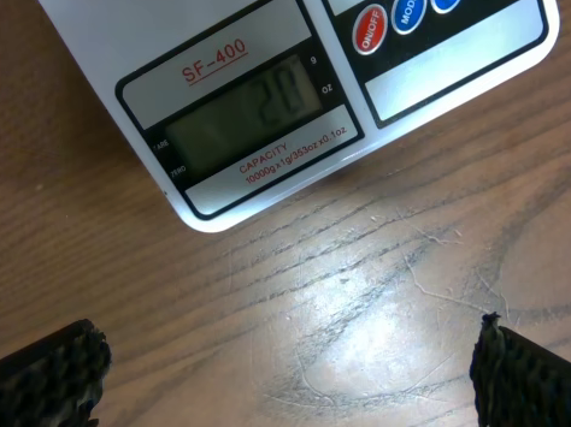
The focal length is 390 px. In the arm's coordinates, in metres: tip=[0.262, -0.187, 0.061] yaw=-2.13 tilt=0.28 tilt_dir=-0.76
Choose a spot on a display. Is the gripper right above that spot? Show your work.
Display: pixel (219, 132)
Spot straight below the gripper: (280, 258)
Error right in the picture ~ -0.022 m
Error up in the picture ~ 0.052 m
Picture right, in the arm's axes = (cos(yaw), sin(yaw)) = (cos(-2.13), sin(-2.13)) = (-0.531, -0.848)
Picture up, in the arm's axes = (-sin(yaw), cos(yaw)) = (0.848, -0.531)
Move = error right * picture right + error up * picture up = -0.022 * (-0.531, -0.848) + 0.052 * (0.848, -0.531) = (0.056, -0.009) m
Goal = tip + move = (0.262, -0.187) + (0.056, -0.009) = (0.318, -0.196) m
Distance to move = sqrt(0.056**2 + (-0.009)**2) = 0.057 m
Lined up (within 0.02 m)? 0.057 >= 0.02, so no
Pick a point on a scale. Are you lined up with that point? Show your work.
Scale: pixel (257, 86)
Spot straight below the gripper: (280, 258)
Error right in the picture ~ -0.009 m
Error up in the picture ~ 0.067 m
Picture right, in the arm's axes = (cos(yaw), sin(yaw)) = (cos(-2.13), sin(-2.13)) = (-0.531, -0.848)
Picture up, in the arm's axes = (-sin(yaw), cos(yaw)) = (0.848, -0.531)
Move = error right * picture right + error up * picture up = -0.009 * (-0.531, -0.848) + 0.067 * (0.848, -0.531) = (0.062, -0.028) m
Goal = tip + move = (0.262, -0.187) + (0.062, -0.028) = (0.324, -0.215) m
Distance to move = sqrt(0.062**2 + (-0.028)**2) = 0.068 m
Lined up (within 0.02 m)? 0.068 >= 0.02, so no
